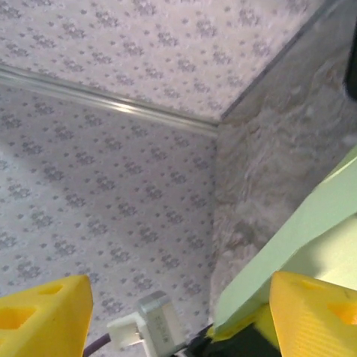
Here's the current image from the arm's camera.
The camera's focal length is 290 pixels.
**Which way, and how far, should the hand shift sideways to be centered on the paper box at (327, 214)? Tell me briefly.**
That's 0.081 metres right.

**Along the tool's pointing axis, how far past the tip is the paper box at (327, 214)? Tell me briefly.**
Around 0.065 metres to go.

